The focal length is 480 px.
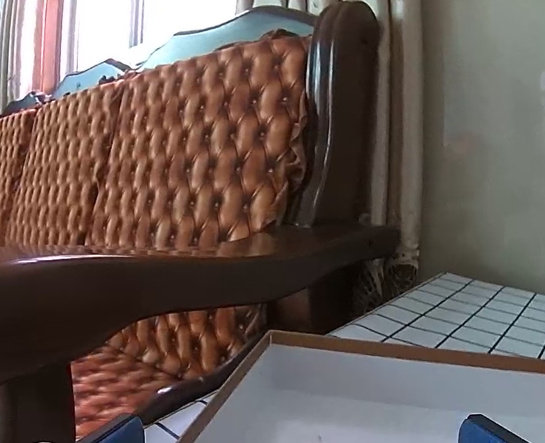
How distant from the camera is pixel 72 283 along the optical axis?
297mm

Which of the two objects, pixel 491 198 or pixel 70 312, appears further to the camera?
pixel 491 198

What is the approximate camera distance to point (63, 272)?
0.291m

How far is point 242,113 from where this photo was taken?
0.693 meters

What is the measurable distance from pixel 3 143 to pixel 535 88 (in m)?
1.467

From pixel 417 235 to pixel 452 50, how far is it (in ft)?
0.975

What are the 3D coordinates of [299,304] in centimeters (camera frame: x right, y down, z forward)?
(3.3, 10.2, 58.3)

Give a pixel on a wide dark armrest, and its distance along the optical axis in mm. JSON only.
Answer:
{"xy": [79, 283], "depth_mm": 302}

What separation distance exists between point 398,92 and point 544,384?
1.684 ft

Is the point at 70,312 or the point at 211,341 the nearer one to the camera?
the point at 70,312

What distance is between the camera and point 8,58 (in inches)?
62.72

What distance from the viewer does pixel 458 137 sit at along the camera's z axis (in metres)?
0.679

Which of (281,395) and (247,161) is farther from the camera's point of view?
(247,161)

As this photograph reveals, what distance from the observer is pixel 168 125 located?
2.624ft

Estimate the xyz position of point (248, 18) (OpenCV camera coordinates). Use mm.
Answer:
(-45, -353, 780)

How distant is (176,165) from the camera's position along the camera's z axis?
76.1 centimetres

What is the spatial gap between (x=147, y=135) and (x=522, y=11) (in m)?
0.653

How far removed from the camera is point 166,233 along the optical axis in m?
0.741
